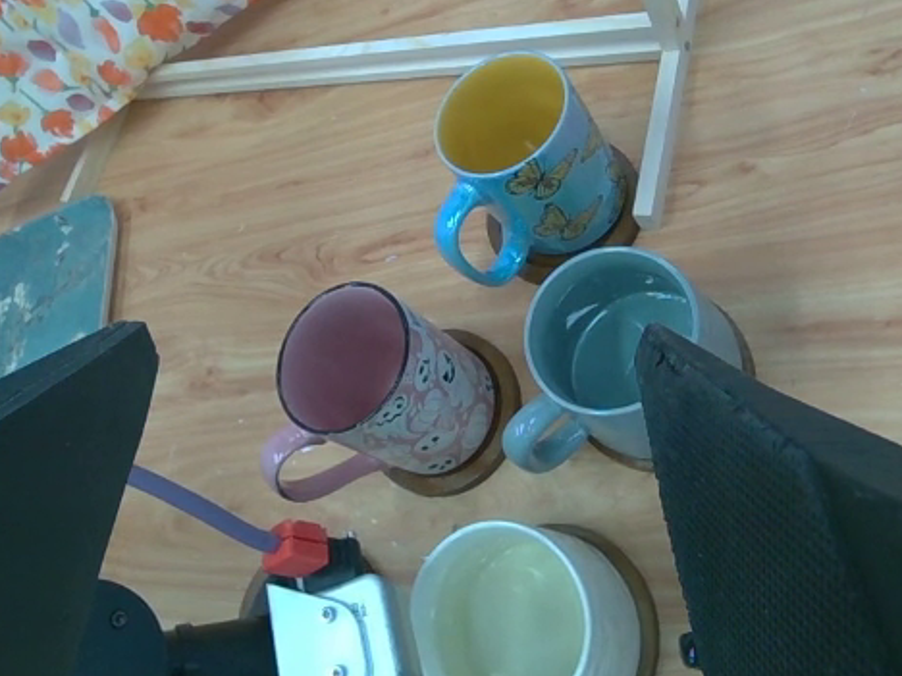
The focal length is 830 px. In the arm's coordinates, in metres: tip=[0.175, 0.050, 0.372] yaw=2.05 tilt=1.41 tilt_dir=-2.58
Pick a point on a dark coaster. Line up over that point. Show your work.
Dark coaster: pixel (621, 226)
Where the gripper would land: (742, 580)
Offset right in the image ≈ -0.034 m
Offset up in the image ≈ 0.214 m
Image right, in the arm's axes = (cos(yaw), sin(yaw)) = (cos(2.05), sin(2.05)) = (-0.461, 0.887)
Image up, in the arm's axes = (-sin(yaw), cos(yaw)) = (-0.887, -0.461)
Move = offset right × image right + offset up × image up = -0.034 × (-0.461, 0.887) + 0.214 × (-0.887, -0.461) = (-0.174, -0.129) m
New position = tip + move = (0.175, 0.050) + (-0.174, -0.129) = (0.001, -0.079) m
Distance to move = √((-0.174)² + (-0.129)²) = 0.217 m
Lined up before moving (within 0.02 m)? 0.217 ≥ 0.02, so no
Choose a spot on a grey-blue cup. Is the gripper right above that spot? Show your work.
Grey-blue cup: pixel (615, 291)
Where the gripper would land: (742, 580)
Offset right in the image ≈ -0.035 m
Offset up in the image ≈ 0.154 m
Image right, in the arm's axes = (cos(yaw), sin(yaw)) = (cos(2.05), sin(2.05)) = (-0.461, 0.887)
Image up, in the arm's axes = (-sin(yaw), cos(yaw)) = (-0.887, -0.461)
Move = offset right × image right + offset up × image up = -0.035 × (-0.461, 0.887) + 0.154 × (-0.887, -0.461) = (-0.120, -0.102) m
New position = tip + move = (0.175, 0.050) + (-0.120, -0.102) = (0.055, -0.052) m
Distance to move = √((-0.120)² + (-0.102)²) = 0.157 m
Lined up (within 0.02 m)? 0.157 ≥ 0.02, so no
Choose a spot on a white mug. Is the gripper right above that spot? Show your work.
White mug: pixel (525, 624)
Where the gripper would land: (742, 580)
Offset right in the image ≈ -0.106 m
Offset up in the image ≈ -0.019 m
Image right, in the arm's axes = (cos(yaw), sin(yaw)) = (cos(2.05), sin(2.05)) = (-0.461, 0.887)
Image up, in the arm's axes = (-sin(yaw), cos(yaw)) = (-0.887, -0.461)
Move = offset right × image right + offset up × image up = -0.106 × (-0.461, 0.887) + (-0.019) × (-0.887, -0.461) = (0.066, -0.085) m
New position = tip + move = (0.175, 0.050) + (0.066, -0.085) = (0.241, -0.035) m
Distance to move = √(0.066² + (-0.085)²) = 0.108 m
Lined up (within 0.02 m)? 0.108 ≥ 0.02, so no
